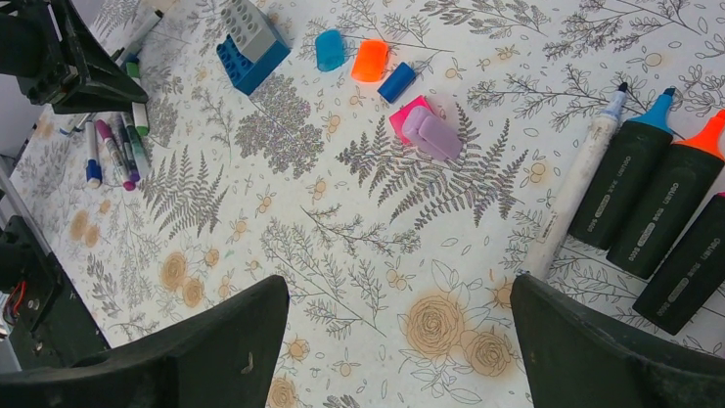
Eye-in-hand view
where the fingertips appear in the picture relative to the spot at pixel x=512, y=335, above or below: Above.
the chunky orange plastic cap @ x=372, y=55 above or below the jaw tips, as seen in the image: Above.
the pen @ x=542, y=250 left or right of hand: Right.
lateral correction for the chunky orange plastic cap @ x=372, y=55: Left.
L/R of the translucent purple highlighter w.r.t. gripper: Right.
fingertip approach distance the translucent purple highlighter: 14.9 centimeters.
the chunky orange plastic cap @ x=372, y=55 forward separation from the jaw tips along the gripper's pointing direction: 25.5 centimeters.
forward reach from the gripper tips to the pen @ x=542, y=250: 7.0 centimeters.
